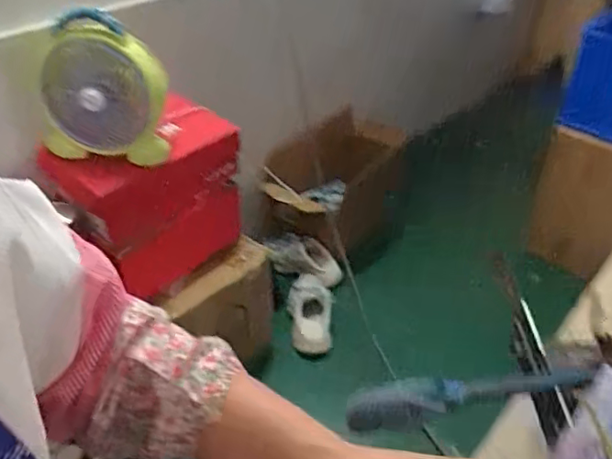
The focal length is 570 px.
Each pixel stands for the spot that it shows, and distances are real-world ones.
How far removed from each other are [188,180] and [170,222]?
0.336 ft

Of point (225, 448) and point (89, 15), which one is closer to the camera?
point (225, 448)

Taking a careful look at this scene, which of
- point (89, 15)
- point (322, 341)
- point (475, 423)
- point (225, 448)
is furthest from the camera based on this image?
point (322, 341)

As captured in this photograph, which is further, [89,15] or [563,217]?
[563,217]

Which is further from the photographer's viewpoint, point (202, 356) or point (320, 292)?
point (320, 292)

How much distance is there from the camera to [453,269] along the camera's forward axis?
5.011ft

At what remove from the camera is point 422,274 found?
1.564 metres

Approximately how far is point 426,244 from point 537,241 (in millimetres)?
275

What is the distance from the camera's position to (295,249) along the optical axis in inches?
61.99

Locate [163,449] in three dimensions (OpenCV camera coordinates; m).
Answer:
(-0.088, 0.136, 0.352)

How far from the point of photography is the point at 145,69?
950 mm

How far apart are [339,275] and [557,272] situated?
1.876 feet

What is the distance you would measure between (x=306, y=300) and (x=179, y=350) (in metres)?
1.039

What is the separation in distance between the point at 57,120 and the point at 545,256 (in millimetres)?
1171

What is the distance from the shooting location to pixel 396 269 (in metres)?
1.580

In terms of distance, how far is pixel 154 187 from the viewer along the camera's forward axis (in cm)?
103.8

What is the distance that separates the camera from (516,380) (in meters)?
0.380

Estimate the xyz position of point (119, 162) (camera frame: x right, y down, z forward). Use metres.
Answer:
(-0.341, -0.122, 1.030)

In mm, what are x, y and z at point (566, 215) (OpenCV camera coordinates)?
(625, -34, 1369)

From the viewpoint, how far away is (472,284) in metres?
1.537

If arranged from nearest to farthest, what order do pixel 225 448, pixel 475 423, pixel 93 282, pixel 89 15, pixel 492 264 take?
1. pixel 93 282
2. pixel 225 448
3. pixel 475 423
4. pixel 89 15
5. pixel 492 264

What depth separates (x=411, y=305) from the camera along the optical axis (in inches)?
62.27

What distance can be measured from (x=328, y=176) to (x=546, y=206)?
56.2 centimetres
